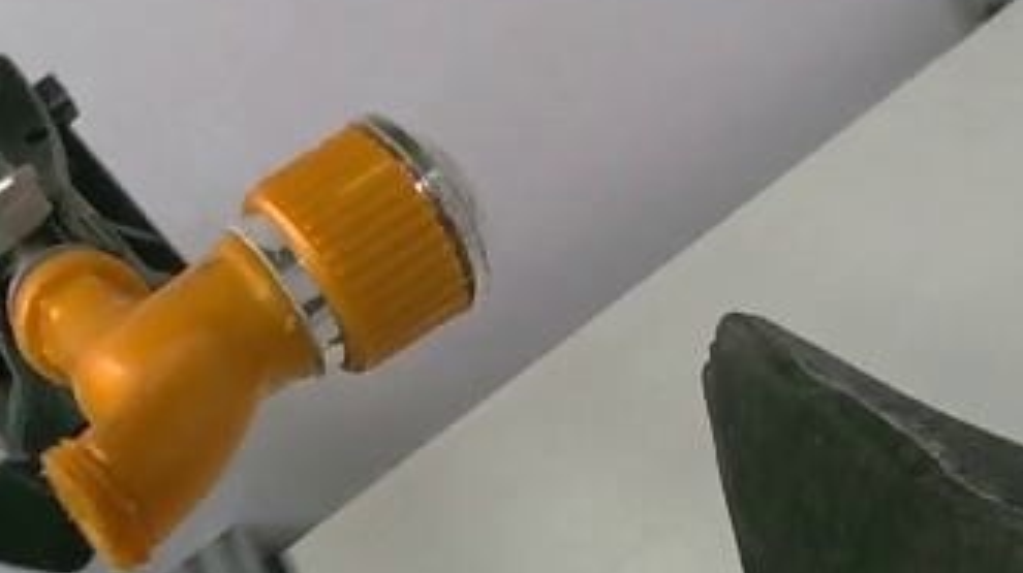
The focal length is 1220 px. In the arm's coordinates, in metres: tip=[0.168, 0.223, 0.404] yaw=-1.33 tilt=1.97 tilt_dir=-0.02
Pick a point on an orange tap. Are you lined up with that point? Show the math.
Orange tap: pixel (354, 255)
Going straight down, the gripper lands: below the picture
Offset right in the picture ≈ -0.002 m
Offset up in the picture ≈ 0.038 m
Picture right, in the arm's axes = (cos(yaw), sin(yaw)) = (cos(-1.33), sin(-1.33)) = (0.238, -0.971)
Picture up, in the arm's axes = (-sin(yaw), cos(yaw)) = (0.971, 0.238)
Move = offset right × picture right + offset up × picture up = -0.002 × (0.238, -0.971) + 0.038 × (0.971, 0.238) = (0.036, 0.011) m
New position = tip + move = (0.168, 0.223) + (0.036, 0.011) = (0.204, 0.234) m
Length of the move = √(0.036² + 0.011²) = 0.038 m
Lined up (within 0.02 m)? 0.038 ≥ 0.02, so no
